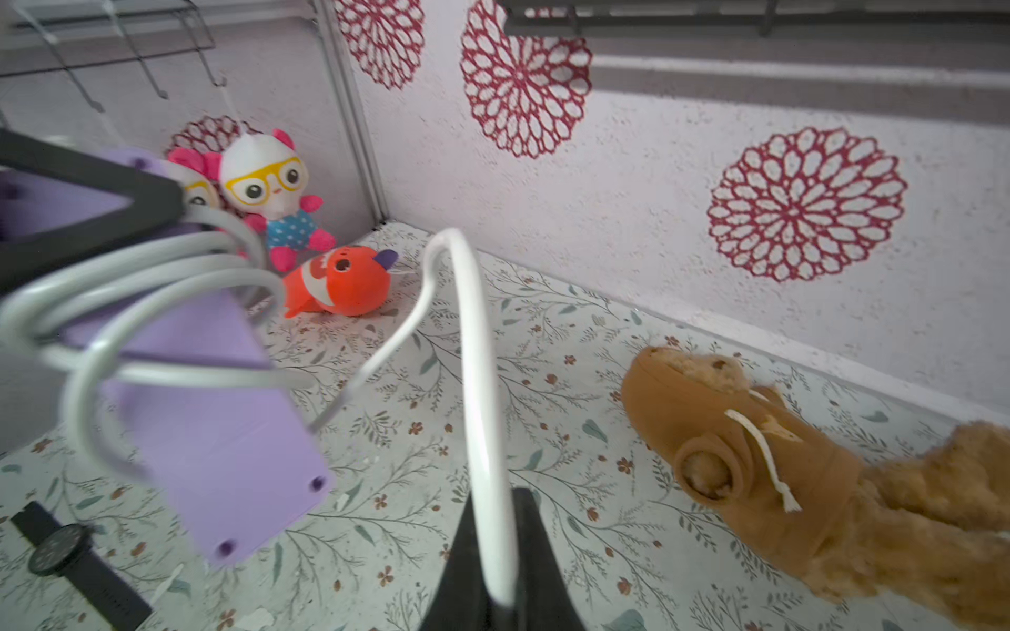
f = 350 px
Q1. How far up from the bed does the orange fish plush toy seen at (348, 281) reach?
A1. roughly 3.8 inches

